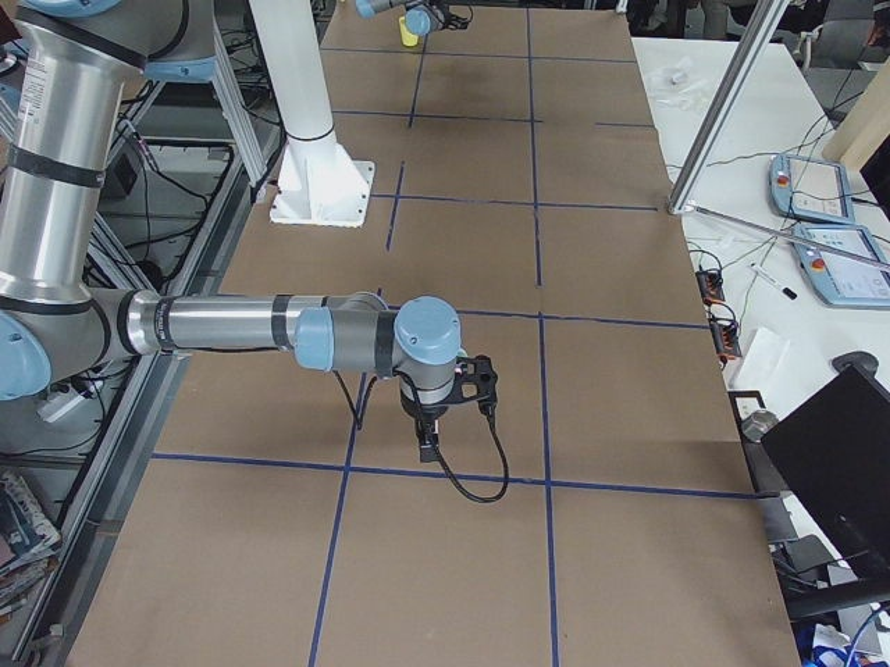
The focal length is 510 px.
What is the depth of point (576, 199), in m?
1.483
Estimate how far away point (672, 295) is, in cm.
127.9
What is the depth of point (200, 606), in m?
0.885
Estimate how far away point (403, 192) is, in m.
1.501
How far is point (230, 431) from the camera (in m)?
1.069
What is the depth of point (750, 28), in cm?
104.9
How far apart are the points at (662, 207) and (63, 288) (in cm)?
138.6
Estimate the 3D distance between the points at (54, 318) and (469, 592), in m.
0.748
